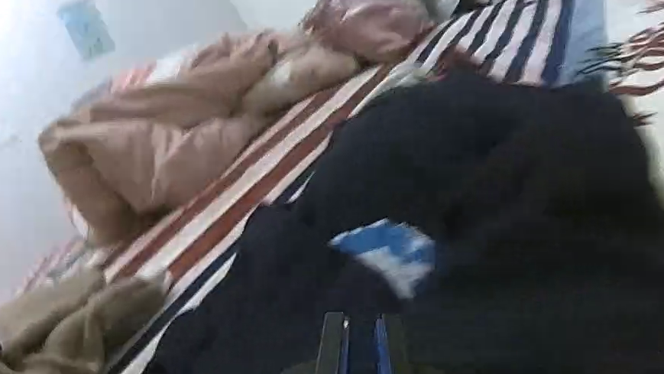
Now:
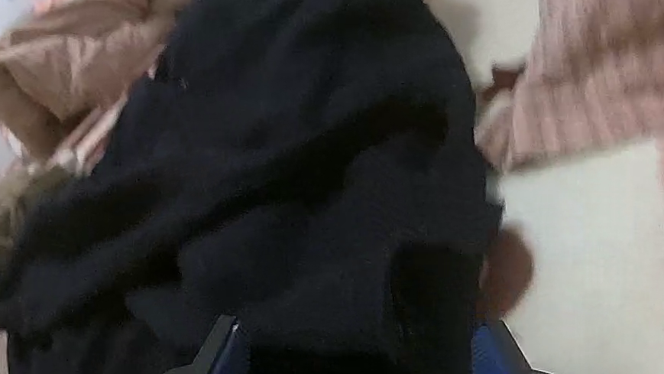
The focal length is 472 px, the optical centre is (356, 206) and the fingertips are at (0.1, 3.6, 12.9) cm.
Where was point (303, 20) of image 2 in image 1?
[540, 196]
